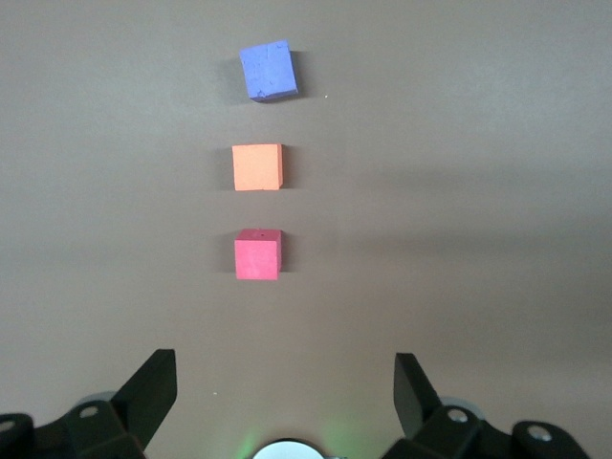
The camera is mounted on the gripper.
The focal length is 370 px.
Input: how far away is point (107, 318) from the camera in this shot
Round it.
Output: About 62cm.
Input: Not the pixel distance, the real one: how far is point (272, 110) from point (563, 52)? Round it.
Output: Best guess: 41cm.
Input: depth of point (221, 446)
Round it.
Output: It's about 69cm away.
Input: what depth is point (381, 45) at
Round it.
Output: Its depth is about 51cm.
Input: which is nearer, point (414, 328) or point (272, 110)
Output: Point (272, 110), by the look of it.
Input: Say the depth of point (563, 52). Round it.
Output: Depth: 50cm.
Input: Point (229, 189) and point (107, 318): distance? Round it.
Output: ~31cm
